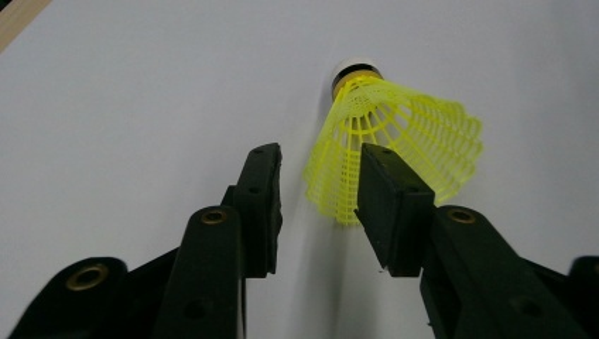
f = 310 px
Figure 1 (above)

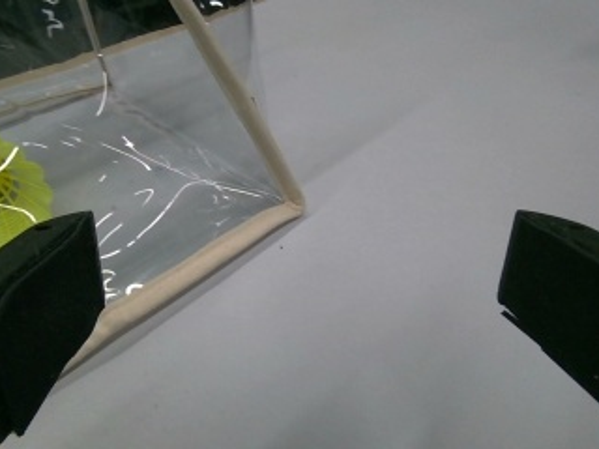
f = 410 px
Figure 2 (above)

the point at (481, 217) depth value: 20.4 cm
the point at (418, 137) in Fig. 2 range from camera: 26.3 cm
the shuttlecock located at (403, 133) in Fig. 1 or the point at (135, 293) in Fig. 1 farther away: The shuttlecock located at (403, 133) in Fig. 1
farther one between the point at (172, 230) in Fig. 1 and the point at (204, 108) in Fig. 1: The point at (204, 108) in Fig. 1
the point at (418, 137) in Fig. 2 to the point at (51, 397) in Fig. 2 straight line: 23.7 cm
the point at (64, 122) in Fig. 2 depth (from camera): 29.3 cm
